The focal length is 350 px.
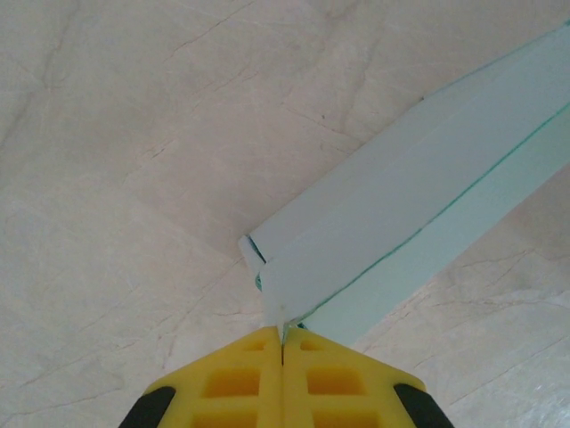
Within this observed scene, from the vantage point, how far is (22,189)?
19.7 centimetres

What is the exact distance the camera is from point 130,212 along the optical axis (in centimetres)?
20.6

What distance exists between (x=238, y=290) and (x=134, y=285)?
0.061 meters

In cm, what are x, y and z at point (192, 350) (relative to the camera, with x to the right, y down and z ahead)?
(-5.3, 8.3, 21.3)

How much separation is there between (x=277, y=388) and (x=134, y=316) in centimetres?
17.2

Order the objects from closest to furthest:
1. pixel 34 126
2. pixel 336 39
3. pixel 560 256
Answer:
pixel 34 126 < pixel 336 39 < pixel 560 256

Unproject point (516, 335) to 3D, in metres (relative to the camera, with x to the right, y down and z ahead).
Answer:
(0.166, 0.085, 0.243)

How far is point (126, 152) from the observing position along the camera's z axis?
20.4 centimetres

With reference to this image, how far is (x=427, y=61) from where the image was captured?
0.227 metres

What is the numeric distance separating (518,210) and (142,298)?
255 millimetres

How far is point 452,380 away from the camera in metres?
0.238

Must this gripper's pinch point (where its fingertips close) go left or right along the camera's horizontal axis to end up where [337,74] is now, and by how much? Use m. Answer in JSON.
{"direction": "right", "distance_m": 0.035}

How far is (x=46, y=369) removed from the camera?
202mm

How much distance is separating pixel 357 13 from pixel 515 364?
0.857 feet

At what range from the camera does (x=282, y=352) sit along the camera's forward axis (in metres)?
0.076

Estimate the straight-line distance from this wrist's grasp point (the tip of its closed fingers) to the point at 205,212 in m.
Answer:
0.133

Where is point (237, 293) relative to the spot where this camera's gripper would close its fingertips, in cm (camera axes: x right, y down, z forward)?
(-2.7, 1.3, 12.3)

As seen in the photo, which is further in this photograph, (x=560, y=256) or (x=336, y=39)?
(x=560, y=256)

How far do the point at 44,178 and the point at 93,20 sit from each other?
3.75 inches

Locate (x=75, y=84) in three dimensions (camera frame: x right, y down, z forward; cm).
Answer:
(-11.8, -7.5, 19.9)

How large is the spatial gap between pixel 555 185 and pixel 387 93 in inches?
5.44

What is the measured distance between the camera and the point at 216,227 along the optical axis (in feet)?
0.698

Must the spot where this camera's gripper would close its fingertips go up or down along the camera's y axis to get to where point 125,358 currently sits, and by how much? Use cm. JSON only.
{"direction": "down", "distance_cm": 5.1}

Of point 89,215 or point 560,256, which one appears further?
point 560,256

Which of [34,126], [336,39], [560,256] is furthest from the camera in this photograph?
[560,256]

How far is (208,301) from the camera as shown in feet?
0.701

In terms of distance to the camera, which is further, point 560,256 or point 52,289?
point 560,256
